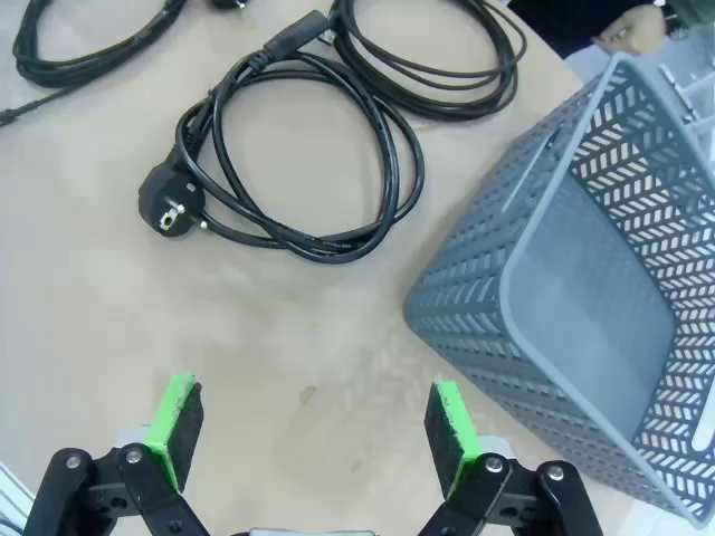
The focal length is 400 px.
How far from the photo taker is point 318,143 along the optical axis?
0.266 meters

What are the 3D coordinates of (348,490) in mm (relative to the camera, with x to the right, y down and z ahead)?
(-6, 142, 245)

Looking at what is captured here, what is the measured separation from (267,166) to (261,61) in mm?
73

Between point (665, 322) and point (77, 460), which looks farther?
point (665, 322)

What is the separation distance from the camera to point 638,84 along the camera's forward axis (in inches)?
8.23

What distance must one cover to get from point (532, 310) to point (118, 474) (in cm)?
29.0

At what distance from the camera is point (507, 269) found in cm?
14.7

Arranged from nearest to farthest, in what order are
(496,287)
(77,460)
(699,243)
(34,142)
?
(77,460)
(496,287)
(34,142)
(699,243)

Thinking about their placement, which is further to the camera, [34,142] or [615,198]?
[615,198]

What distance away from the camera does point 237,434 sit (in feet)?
0.758

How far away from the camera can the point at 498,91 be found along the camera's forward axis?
1.001 feet

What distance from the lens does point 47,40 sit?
0.708 ft

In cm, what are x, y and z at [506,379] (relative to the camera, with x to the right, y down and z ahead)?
(8.0, 5.4, 20.3)

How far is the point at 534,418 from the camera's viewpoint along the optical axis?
0.235 m

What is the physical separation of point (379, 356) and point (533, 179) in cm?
14.5

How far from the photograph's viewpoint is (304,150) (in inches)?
10.36

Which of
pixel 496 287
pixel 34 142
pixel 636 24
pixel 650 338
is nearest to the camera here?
pixel 496 287

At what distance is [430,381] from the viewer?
0.880ft

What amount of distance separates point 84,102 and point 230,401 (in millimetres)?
232

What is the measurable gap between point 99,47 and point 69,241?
0.153 metres

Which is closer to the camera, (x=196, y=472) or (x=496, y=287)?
(x=496, y=287)

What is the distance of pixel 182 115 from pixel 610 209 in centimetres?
35.7

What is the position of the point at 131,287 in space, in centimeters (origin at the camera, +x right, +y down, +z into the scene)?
(-13.9, 0.6, 22.4)
